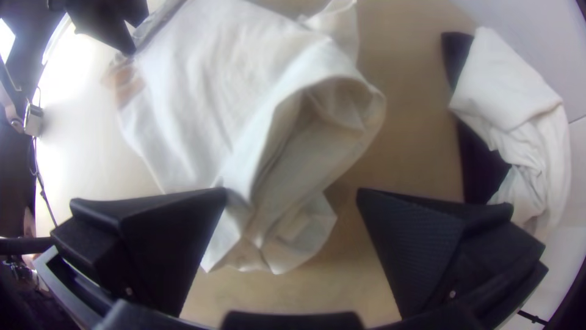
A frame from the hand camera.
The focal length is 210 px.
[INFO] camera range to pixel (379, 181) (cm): 18.0
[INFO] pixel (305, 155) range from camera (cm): 10.0
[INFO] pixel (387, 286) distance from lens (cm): 16.0
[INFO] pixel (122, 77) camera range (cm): 14.9
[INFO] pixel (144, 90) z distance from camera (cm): 14.3
